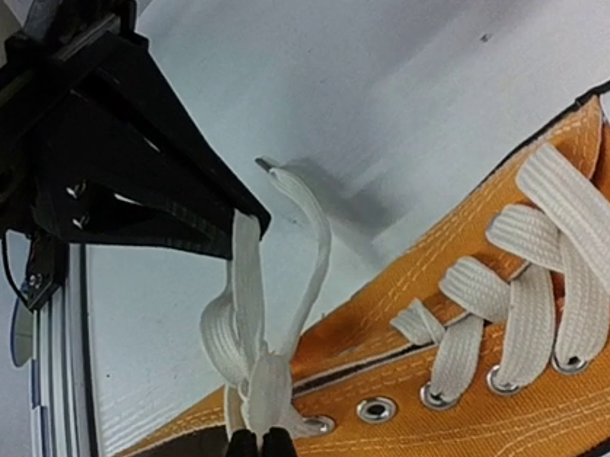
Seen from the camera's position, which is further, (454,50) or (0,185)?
(454,50)

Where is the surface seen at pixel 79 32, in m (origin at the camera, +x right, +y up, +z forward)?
(-0.075, 0.065, 0.147)

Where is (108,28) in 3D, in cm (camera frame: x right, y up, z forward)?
(-7.1, 7.3, 16.3)

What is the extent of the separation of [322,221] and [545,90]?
0.106 metres

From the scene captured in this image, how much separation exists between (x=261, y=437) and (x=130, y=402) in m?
0.227

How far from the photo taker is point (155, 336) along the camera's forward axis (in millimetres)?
289

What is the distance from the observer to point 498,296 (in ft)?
0.353

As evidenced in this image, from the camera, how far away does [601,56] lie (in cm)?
14.9

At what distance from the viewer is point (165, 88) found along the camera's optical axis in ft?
0.522

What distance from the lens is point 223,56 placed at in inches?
12.84

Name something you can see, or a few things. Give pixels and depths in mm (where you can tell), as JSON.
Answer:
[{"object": "lace crossing", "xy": [271, 374]}, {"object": "top eyelets", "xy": [321, 425], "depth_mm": 132}]

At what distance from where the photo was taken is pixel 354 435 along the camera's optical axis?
0.128m

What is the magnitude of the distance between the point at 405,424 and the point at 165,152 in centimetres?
11.1

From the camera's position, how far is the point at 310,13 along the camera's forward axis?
0.885 ft

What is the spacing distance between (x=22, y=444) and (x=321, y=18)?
0.430 meters

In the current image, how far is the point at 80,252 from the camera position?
15.56 inches

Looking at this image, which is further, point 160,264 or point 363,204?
point 160,264

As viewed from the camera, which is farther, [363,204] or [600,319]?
[363,204]
